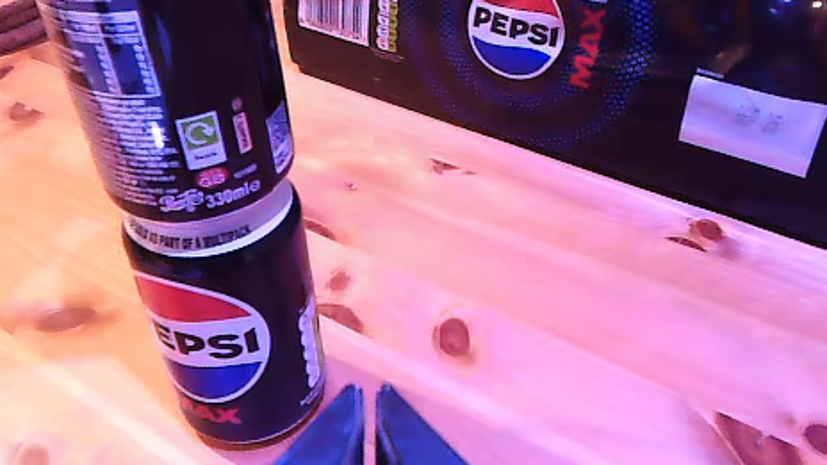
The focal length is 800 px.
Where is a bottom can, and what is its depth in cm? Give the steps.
Location: (230, 309)
Edges: (156, 338), (314, 302)
Span in the image = √((314 - 156)² + (338 - 302)²) = 162 px
Actual span ≈ 6.0 cm
Distance from the camera = focal length · actual span / span in the image = 800 · 6.0 / 162 = 29.6 cm
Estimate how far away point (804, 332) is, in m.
0.36
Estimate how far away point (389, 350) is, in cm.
36.5
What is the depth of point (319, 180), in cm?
47.2
